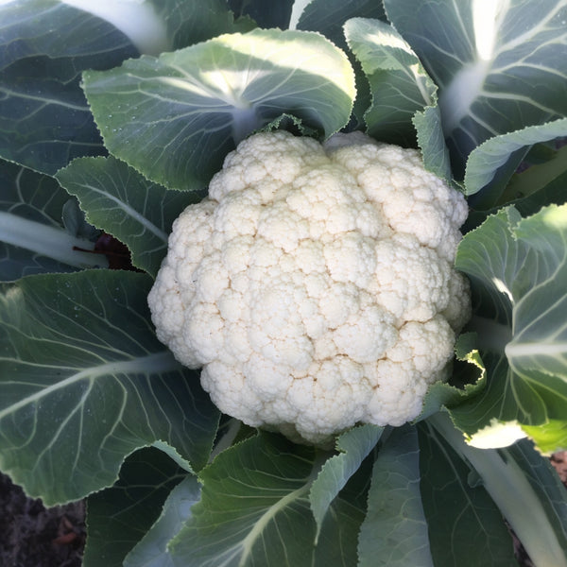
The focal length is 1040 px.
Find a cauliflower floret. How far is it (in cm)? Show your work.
Position in the image: (316, 284)
Edges: (191, 367), (455, 191)
Apparent span = sqrt((455 - 191)^2 + (367 - 191)^2) = 317 px
Real span: about 17.2 cm
Depth = focal length * real span / apparent span = 1040 * 17.2 / 317 = 56.4 cm
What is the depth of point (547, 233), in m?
0.484
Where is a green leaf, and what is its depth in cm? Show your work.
Position in the image: (216, 99)
Edges: (101, 129), (349, 67)
Apparent span = sqrt((349 - 101)^2 + (129 - 67)^2) = 256 px
Real span: about 13.3 cm
Depth = focal length * real span / apparent span = 1040 * 13.3 / 256 = 54.0 cm
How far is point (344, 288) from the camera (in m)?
0.549
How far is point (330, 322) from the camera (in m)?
0.552
